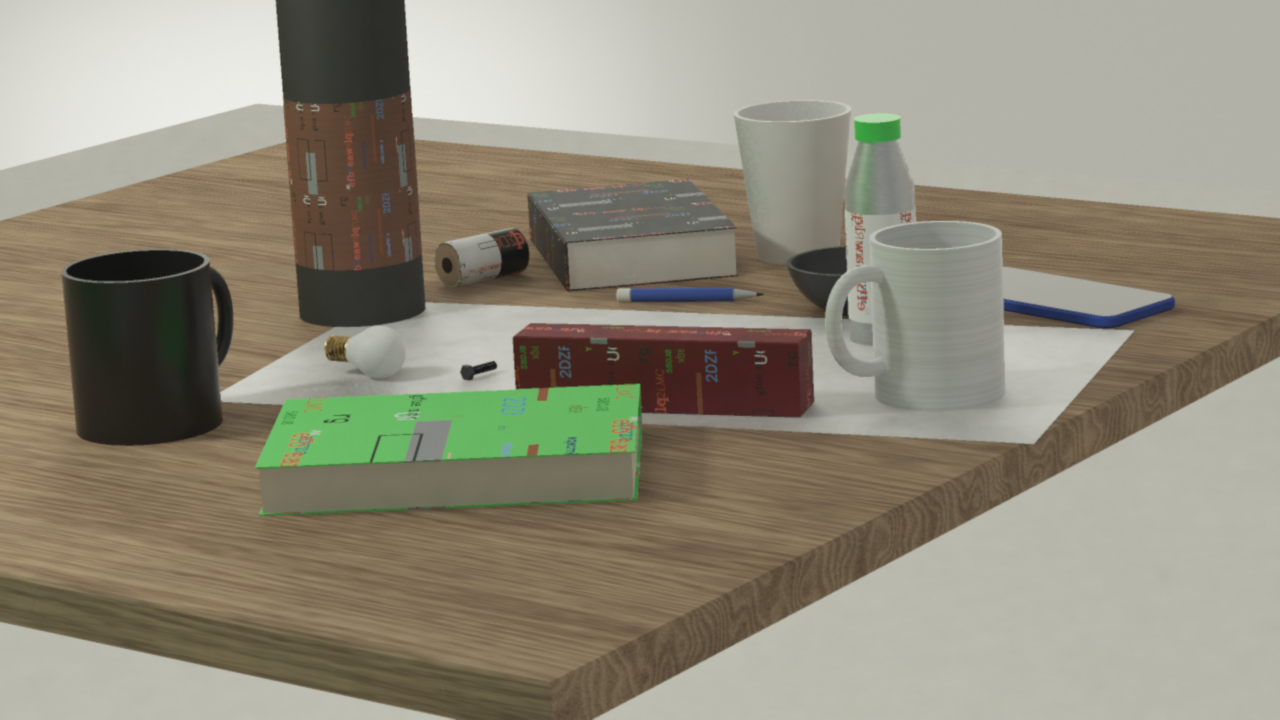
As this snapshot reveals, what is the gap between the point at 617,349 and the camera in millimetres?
2101

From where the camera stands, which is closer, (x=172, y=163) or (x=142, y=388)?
(x=142, y=388)

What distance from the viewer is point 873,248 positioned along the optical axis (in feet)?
6.832

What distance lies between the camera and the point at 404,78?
2.345 metres

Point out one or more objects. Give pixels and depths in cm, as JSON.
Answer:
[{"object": "phone", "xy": [1079, 299], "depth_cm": 229.9}, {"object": "book", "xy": [631, 235], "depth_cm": 243.1}]

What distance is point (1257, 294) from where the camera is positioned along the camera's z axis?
7.618ft

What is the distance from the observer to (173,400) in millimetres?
2094

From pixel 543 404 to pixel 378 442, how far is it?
0.113 meters

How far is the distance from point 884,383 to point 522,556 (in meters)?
0.342

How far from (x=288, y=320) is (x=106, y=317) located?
1.054 ft

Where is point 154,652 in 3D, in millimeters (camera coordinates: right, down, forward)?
(-254, 153, 1804)

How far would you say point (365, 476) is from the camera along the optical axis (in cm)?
193.3

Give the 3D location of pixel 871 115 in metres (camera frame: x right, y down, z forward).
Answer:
(0.150, -0.158, 2.231)

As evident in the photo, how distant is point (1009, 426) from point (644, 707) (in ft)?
7.445

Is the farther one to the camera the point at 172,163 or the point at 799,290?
the point at 172,163

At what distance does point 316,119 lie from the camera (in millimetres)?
2327

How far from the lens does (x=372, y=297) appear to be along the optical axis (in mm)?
2355

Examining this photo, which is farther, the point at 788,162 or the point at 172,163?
the point at 172,163
